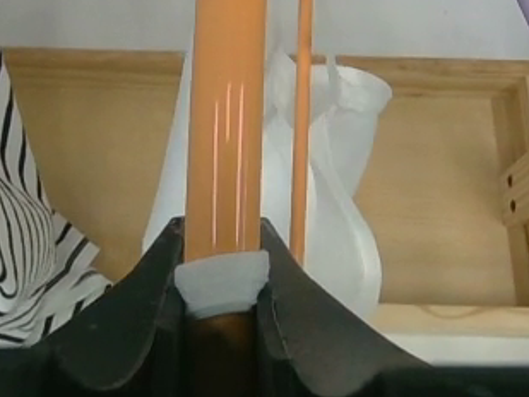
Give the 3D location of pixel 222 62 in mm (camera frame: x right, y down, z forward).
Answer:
(-7, -22, 104)

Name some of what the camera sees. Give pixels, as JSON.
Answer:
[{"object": "hanger", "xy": [228, 40]}]

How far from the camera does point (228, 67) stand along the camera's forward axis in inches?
4.10

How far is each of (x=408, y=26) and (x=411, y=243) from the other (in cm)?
22.8

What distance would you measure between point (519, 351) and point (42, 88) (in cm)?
48.4

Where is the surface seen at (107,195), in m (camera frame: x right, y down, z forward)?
(-0.143, -0.003, 0.598)

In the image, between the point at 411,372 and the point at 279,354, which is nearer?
the point at 411,372

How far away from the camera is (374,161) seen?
24.47 inches

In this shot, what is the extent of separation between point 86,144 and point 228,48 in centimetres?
53.3

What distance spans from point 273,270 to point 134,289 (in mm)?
23

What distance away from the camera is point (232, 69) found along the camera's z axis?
104 millimetres

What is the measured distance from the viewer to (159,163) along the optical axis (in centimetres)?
61.0

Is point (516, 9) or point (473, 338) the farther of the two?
point (516, 9)

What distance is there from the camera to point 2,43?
647mm

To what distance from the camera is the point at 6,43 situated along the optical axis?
0.647 meters

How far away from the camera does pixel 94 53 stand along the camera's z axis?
23.36 inches

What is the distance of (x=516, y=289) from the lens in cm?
59.1

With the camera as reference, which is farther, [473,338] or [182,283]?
[473,338]
